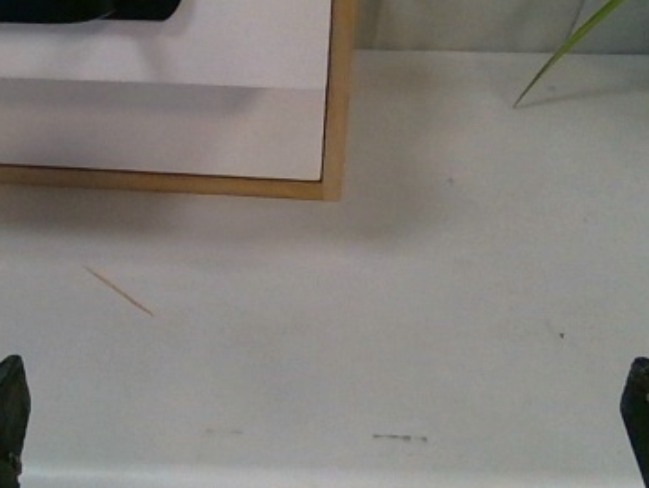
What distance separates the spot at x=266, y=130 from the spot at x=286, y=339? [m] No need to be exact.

0.14 m

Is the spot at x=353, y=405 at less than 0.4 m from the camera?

yes

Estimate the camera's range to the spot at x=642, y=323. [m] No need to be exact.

The spot at x=642, y=323 sits about 0.36 m away.

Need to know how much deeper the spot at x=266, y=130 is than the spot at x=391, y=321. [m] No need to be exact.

The spot at x=266, y=130 is farther by 0.07 m.

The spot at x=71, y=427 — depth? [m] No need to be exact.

0.28 m or so.

